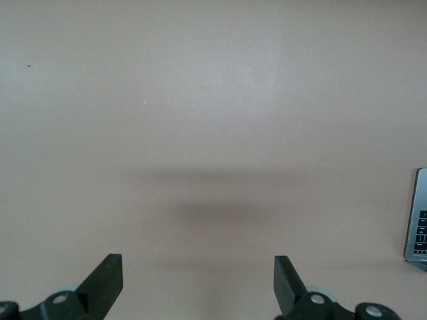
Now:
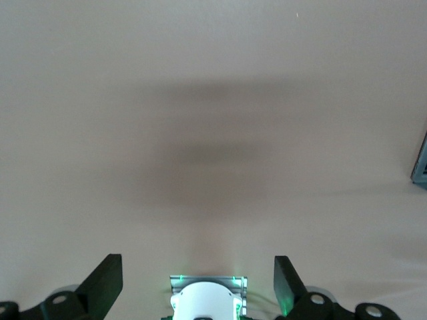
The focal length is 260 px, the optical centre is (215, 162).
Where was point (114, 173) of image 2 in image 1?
[145, 233]
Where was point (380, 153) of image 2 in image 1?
[373, 232]
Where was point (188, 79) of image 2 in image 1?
[218, 161]
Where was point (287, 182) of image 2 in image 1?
[295, 253]
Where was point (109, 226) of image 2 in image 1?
[129, 285]
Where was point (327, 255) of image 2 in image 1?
out of view
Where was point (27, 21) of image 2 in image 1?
[107, 114]
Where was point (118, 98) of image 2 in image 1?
[161, 171]
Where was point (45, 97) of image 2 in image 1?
[104, 166]
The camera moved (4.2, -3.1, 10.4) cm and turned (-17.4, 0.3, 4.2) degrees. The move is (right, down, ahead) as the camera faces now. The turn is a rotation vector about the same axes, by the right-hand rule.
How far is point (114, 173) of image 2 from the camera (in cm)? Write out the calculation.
Match in image 1: (145, 233)
Lens distortion: small
Without the rotation = (145, 233) rotated by (17.4, -0.3, -4.2) degrees = (149, 157)
Shift in x = 149 - 114 = 35 px
Pixels from centre = 149 - 215 = -66 px
Depth = (focal length * move right - pixels from centre * move ahead) / shift = (260 * 4.2 - (-66) * 10.4) / 35 = (1092 - (-686.4)) / 35 = 1778.4 / 35 = 50.8 cm
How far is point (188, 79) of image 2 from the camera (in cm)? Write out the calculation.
Match in image 1: (218, 161)
Lens distortion: small
Without the rotation = (218, 161) rotated by (17.4, -0.3, -4.2) degrees = (214, 79)
Shift in x = 214 - 188 = 26 px
Pixels from centre = 214 - 215 = -1 px
Depth = (focal length * move right - pixels from centre * move ahead) / shift = (260 * 4.2 - (-1) * 10.4) / 26 = (1092 - (-10.4)) / 26 = 1102.4 / 26 = 42.4 cm
